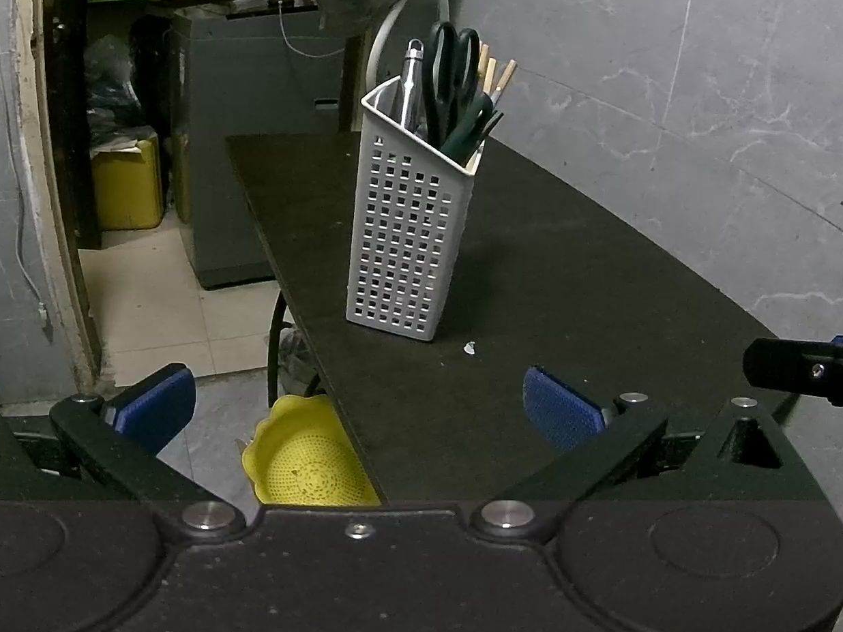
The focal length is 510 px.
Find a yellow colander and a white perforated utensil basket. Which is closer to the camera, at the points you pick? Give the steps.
Yellow colander: pixel (298, 459), depth ≈ 70.4 cm
White perforated utensil basket: pixel (412, 198), depth ≈ 36.7 cm
Comparison: 36.7 < 70.4
Closer to the camera: white perforated utensil basket
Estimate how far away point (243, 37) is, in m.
1.309
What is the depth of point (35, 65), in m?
0.825
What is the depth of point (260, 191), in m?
0.631
